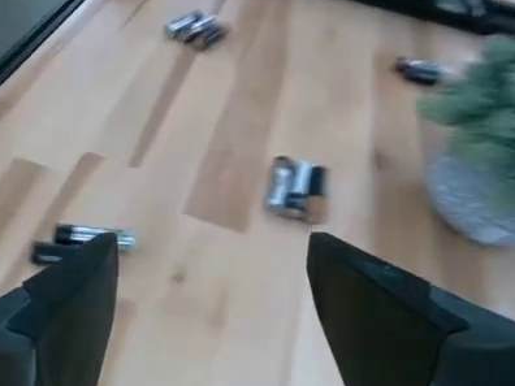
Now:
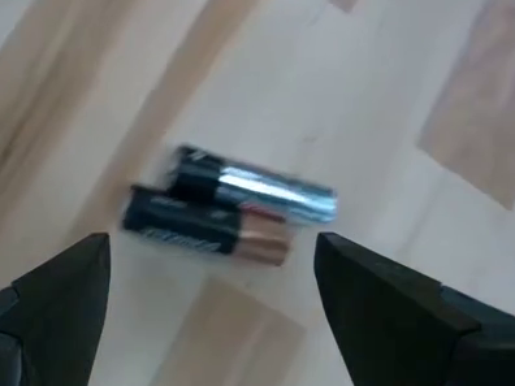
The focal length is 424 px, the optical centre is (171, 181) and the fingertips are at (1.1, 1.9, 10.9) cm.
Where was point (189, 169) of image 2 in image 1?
[60, 228]
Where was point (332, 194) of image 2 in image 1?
[130, 232]
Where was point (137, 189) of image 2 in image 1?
[38, 243]
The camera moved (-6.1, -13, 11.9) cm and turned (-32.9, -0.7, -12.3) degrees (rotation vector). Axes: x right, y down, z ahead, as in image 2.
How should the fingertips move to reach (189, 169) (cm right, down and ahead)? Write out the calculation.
In image 1: (60, 228)
Lens distortion: small
Corrected for the turn = (60, 228) rotated by (32.9, 0.7, 12.3) degrees = (72, -58)
Shift in y = -58 - 169 = -227 px
Pixels from centre = -58 - 181 = -239 px
Depth = (focal length × move down - pixels from centre × move ahead) / shift = (424 × (-13) - (-239) × 11.9) / (-227) = (-5512 - (-2844.1)) / (-227) = -2667.9 / (-227) = 11.8 cm
Right of the camera = (x - centre x) × depth / focal length = (189 - 171) × 11.8 / 424 = 0.5 cm
Down from the camera = (y - centre y) × depth / focal length = (169 - 181) × 11.8 / 424 = -0.3 cm
Offset = (right, down, depth) - fingertips = (0.5, -0.3, 11.8) - (1.1, 1.9, 10.9) = (-0.6, -2.2, 0.9) cm
Between the fingers? no
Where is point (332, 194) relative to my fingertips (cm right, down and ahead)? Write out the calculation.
In image 1: (130, 232)
Lens distortion: small
Corrected for the turn = (130, 232) rotated by (32.9, 0.7, 12.3) degrees = (149, -35)
Shift in y = -35 - 194 = -229 px
Pixels from centre = -35 - 181 = -216 px
Depth = (focal length × move down - pixels from centre × move ahead) / shift = (424 × (-13) - (-216) × 11.9) / (-229) = (-5512 - (-2570.4)) / (-229) = -2941.6 / (-229) = 12.8 cm
Right of the camera = (x - centre x) × depth / focal length = (332 - 171) × 12.8 / 424 = 4.9 cm
Down from the camera = (y - centre y) × depth / focal length = (194 - 181) × 12.8 / 424 = 0.4 cm
Offset = (right, down, depth) - fingertips = (4.9, 0.4, 12.8) - (1.1, 1.9, 10.9) = (3.8, -1.5, 1.9) cm
Between the fingers? no
